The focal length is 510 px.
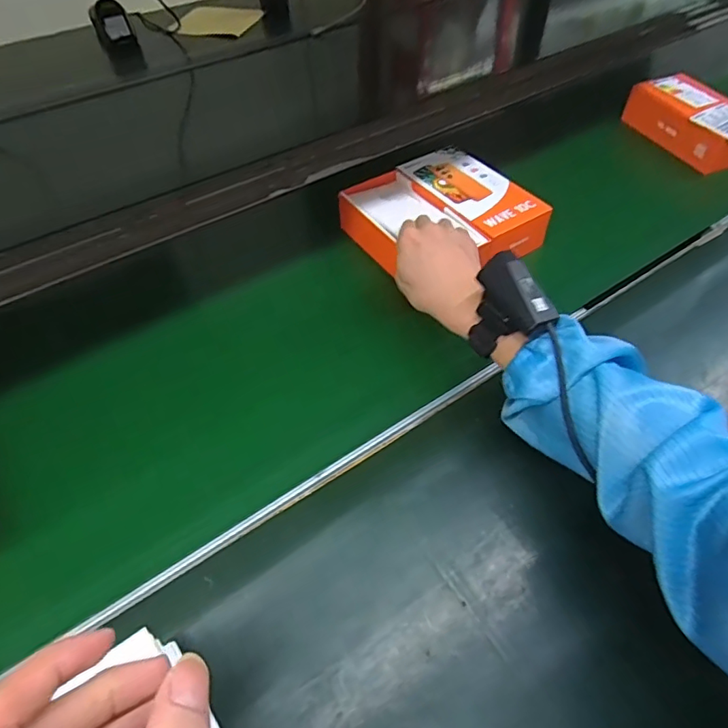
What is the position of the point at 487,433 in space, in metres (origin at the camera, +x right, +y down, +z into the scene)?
(0.115, 0.064, 0.477)

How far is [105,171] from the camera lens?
148.9 centimetres

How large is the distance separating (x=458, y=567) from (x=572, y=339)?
0.20 metres

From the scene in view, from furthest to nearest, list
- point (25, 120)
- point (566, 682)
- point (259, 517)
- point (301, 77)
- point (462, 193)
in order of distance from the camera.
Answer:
point (301, 77)
point (25, 120)
point (462, 193)
point (259, 517)
point (566, 682)

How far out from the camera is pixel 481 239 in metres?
0.59

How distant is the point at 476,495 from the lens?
44.6 cm

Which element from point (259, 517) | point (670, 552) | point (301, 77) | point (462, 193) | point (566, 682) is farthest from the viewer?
point (301, 77)

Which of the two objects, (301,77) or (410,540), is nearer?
(410,540)

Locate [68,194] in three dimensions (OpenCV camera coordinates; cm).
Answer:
(-83.0, -47.5, 144.2)

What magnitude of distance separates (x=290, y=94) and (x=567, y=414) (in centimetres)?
154.4

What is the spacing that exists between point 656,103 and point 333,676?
894mm

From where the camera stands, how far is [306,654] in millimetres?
374

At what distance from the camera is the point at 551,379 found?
392 mm

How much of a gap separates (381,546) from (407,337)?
30.1 centimetres

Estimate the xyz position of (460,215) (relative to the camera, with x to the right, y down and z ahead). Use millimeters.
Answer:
(115, -177, 612)

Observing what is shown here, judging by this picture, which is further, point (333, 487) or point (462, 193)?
point (462, 193)

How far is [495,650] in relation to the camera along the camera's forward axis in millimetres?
377

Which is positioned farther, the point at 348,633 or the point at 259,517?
the point at 259,517

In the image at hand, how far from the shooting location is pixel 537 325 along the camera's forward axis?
38.7 centimetres

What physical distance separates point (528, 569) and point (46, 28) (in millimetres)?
1761

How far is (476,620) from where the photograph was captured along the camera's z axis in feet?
1.27

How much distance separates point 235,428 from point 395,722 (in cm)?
41.0

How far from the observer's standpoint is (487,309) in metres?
0.43
